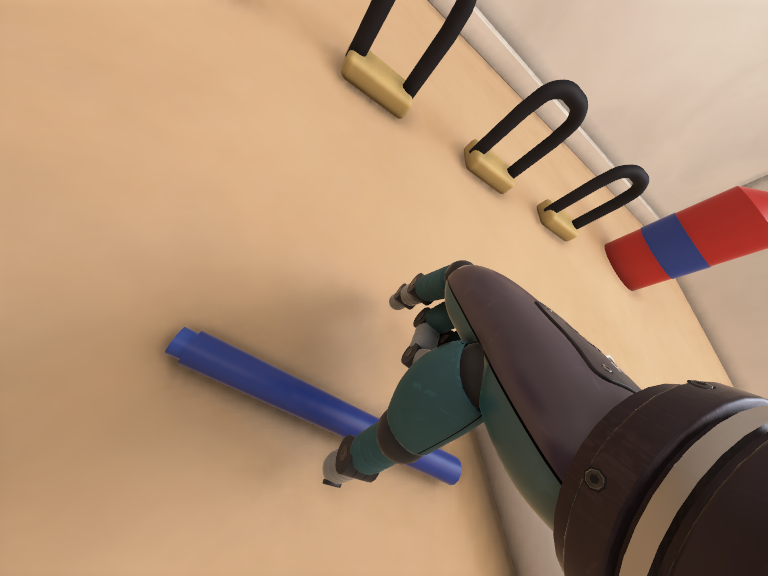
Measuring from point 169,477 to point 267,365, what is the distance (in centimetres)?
6.5

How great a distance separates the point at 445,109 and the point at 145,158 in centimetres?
49.7

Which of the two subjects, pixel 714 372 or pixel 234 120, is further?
pixel 714 372

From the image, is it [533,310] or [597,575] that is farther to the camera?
[533,310]

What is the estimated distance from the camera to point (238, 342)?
17.8 centimetres

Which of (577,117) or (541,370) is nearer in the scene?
(541,370)

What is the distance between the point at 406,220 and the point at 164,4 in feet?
0.94

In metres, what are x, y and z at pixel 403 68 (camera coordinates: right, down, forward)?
(0.033, -0.376, 0.492)

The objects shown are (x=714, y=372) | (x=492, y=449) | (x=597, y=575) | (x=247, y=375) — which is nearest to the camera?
(x=597, y=575)

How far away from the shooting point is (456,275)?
0.424 feet

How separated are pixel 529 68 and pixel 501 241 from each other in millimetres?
830

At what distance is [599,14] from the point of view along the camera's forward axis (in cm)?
80.1

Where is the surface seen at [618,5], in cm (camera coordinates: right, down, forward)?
(64.1, -77.2, 78.3)

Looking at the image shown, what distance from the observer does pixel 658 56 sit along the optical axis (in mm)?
877

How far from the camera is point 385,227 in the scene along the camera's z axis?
30.1 centimetres

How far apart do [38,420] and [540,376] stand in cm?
19.7

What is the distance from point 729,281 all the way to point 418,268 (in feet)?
5.51

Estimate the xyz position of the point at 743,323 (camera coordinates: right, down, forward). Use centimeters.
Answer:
(142.9, 14.1, 114.0)

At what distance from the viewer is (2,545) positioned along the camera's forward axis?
106mm

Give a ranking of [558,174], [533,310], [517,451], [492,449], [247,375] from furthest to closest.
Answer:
[558,174] > [492,449] > [247,375] > [533,310] > [517,451]

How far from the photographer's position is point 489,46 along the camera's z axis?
834 mm

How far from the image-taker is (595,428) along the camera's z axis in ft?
0.20

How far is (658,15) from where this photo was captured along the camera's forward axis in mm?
797
